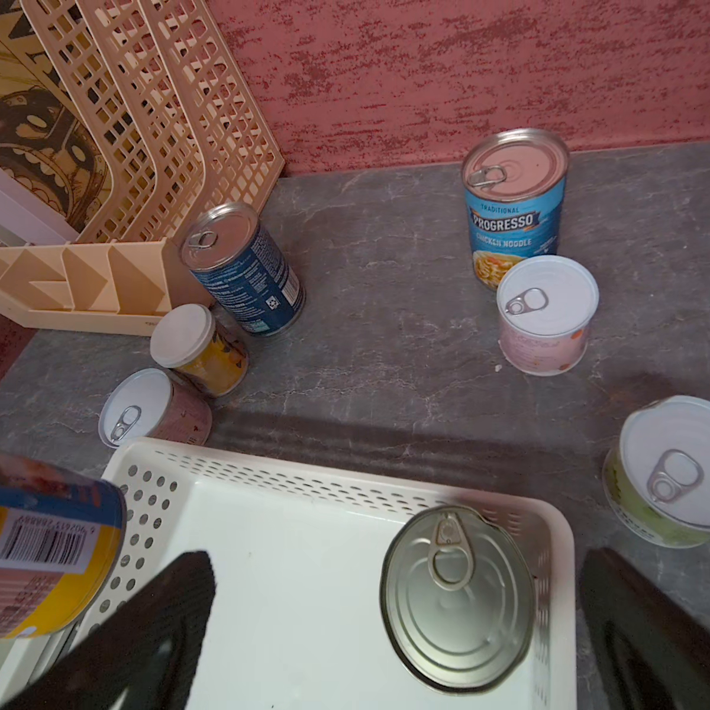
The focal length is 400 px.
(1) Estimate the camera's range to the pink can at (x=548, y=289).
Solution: 13 in
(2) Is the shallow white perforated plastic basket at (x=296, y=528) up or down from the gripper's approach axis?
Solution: Down
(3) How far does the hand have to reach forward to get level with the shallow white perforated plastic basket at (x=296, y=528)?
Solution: 7 in
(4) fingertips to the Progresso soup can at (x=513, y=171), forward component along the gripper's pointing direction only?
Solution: 12 in
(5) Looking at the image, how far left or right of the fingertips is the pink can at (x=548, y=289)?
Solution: Right: 5 in
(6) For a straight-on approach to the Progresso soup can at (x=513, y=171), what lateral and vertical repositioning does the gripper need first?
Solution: Right: 4 in, up: 2 in
